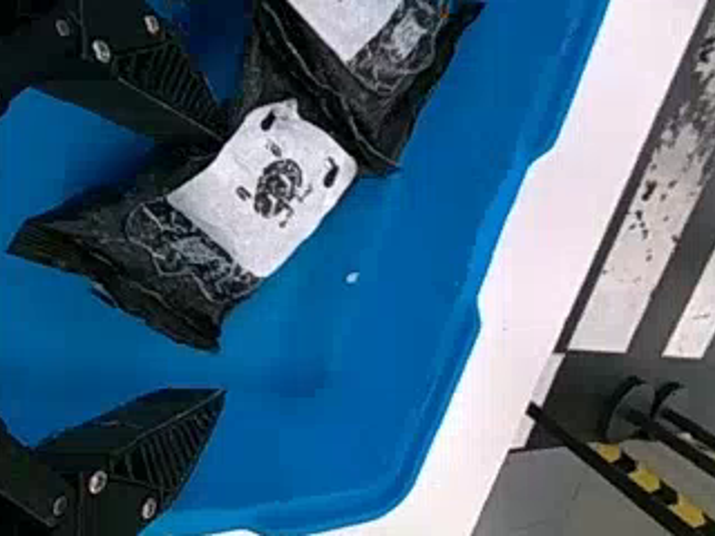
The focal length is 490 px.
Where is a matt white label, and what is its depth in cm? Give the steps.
Location: (258, 199)
Opposite edges: (215, 241), (321, 132)
Size in the image = √((321 - 215)² + (241 - 132)²) = 152 px
Actual size ≈ 6.2 cm
Depth = focal length × actual size / size in the image = 490 × 6.2 / 152 = 20.0 cm
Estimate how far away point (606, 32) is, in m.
0.309
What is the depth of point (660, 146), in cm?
162.3
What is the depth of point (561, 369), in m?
1.817
